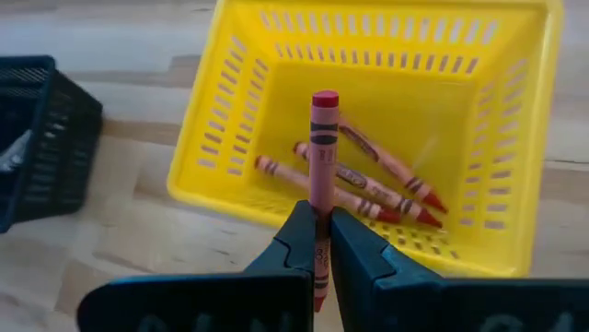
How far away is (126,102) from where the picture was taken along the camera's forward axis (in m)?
0.237

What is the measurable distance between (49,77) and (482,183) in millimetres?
256

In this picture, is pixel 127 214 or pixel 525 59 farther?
pixel 127 214

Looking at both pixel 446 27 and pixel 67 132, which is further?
pixel 67 132

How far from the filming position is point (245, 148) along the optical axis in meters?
0.189

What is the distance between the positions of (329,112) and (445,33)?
9.7cm

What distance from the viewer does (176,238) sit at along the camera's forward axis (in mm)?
204

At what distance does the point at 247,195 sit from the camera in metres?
0.179

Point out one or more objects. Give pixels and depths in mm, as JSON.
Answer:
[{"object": "reddish-pink crayon", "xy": [321, 147], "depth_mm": 90}, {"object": "yellow bin", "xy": [369, 138], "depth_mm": 176}]

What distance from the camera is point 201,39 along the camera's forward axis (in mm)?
229

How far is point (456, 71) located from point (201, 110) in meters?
0.141

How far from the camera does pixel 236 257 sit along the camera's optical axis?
0.625 feet

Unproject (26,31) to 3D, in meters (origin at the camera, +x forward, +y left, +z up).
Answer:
(0.283, 0.262, 0.128)

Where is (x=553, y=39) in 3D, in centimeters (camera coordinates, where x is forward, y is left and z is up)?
(11.5, -9.8, 4.9)

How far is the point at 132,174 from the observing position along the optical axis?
22.3 centimetres

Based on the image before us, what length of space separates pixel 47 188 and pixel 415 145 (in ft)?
0.770

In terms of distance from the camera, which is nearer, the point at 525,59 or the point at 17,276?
the point at 525,59

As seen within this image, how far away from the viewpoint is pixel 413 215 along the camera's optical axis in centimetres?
16.1
